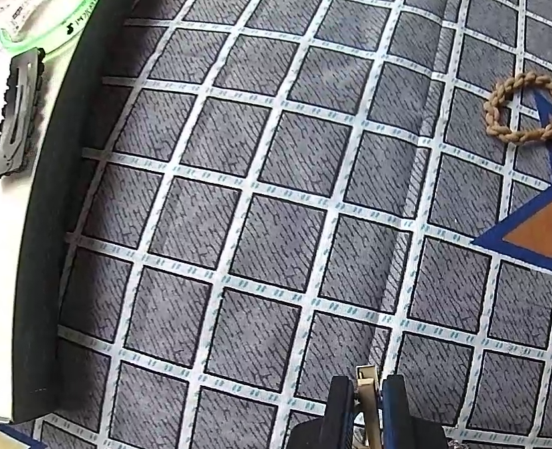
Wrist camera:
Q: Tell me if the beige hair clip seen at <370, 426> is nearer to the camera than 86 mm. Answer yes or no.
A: No
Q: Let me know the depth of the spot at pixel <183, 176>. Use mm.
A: About 196 mm
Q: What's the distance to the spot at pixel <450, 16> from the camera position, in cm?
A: About 21.2 cm
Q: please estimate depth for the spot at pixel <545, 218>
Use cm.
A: About 17.7 cm
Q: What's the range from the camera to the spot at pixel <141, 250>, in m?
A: About 0.188 m
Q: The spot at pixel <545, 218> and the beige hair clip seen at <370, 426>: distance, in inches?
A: About 5.7 in
